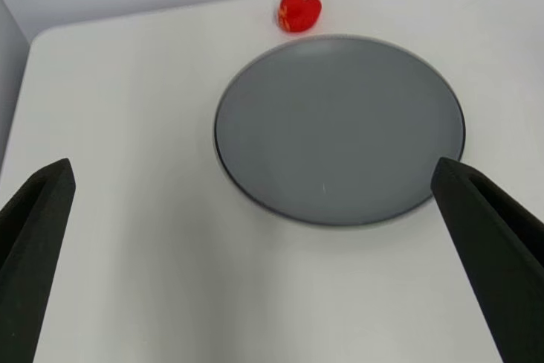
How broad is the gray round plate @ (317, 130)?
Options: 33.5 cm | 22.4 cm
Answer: 22.4 cm
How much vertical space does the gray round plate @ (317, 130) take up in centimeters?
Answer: 1.9 cm
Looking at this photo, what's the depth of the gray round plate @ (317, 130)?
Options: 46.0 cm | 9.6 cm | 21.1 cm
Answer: 46.0 cm
